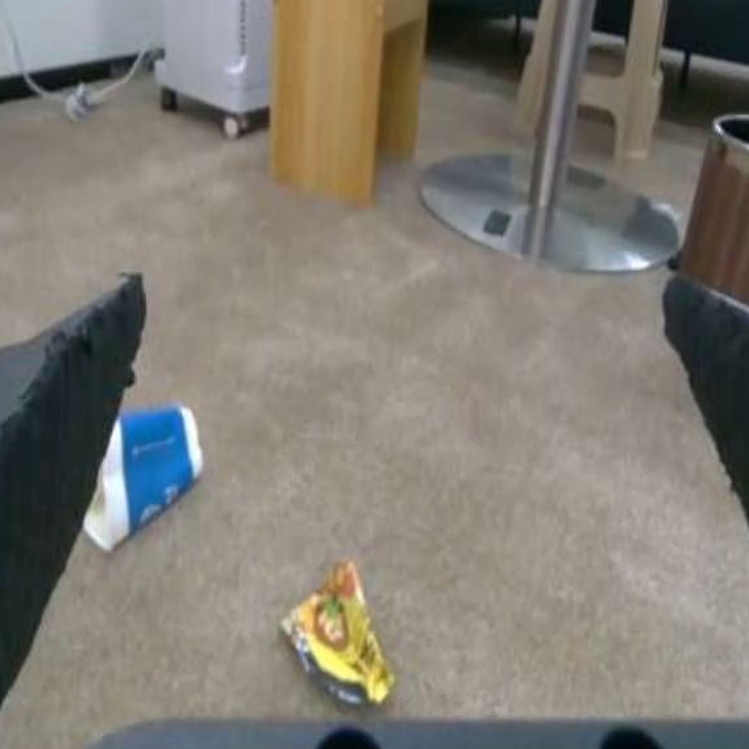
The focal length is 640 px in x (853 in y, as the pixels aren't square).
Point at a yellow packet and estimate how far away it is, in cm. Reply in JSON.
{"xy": [337, 637], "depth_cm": 52.9}
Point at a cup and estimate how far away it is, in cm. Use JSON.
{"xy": [145, 471], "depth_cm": 61.6}
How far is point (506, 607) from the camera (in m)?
0.59
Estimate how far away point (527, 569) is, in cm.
62.4
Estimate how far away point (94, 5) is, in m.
1.84
